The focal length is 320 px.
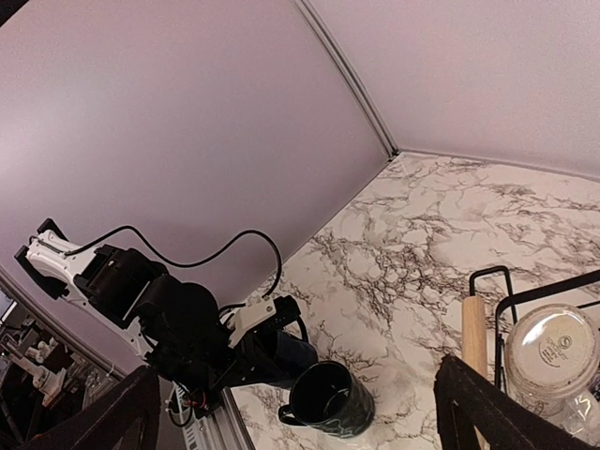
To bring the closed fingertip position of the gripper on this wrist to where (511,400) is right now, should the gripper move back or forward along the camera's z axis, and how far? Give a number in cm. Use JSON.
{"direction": "back", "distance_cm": 3.3}

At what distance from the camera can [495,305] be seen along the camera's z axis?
0.38 m

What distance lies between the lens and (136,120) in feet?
2.12

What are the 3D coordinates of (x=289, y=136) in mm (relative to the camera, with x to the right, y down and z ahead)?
(-7, -220, 805)

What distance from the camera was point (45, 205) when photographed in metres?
0.60

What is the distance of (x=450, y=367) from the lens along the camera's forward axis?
8.4 cm

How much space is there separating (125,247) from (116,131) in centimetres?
26.9

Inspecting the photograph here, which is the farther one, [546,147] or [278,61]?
[278,61]

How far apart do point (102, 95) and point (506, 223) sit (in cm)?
84.6

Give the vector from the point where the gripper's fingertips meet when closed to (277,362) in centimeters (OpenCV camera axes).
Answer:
(-2.0, 13.6, 31.4)

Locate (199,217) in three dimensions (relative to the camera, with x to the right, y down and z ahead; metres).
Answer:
(-0.223, -0.014, 0.758)

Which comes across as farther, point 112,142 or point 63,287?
point 112,142

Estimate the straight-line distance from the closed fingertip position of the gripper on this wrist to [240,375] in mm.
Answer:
298

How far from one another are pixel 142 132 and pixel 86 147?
13.5 cm

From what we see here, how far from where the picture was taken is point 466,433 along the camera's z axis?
2.92 inches

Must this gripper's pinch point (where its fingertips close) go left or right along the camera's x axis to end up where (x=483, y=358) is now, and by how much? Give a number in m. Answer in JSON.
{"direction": "right", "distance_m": 0.125}

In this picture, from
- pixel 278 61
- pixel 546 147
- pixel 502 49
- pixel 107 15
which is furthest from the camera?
pixel 278 61

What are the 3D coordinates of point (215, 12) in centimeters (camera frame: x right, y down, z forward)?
(-18.3, -50.3, 64.7)

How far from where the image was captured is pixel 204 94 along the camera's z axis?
69.3 cm

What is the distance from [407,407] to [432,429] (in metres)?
0.05

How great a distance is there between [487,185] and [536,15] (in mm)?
339

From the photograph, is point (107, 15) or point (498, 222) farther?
point (107, 15)

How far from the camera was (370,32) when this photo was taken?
641mm

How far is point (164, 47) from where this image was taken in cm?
62.5

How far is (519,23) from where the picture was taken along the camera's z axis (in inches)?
13.68

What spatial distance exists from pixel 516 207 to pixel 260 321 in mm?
464

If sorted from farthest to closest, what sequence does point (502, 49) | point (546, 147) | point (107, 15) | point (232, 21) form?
point (232, 21) → point (107, 15) → point (546, 147) → point (502, 49)
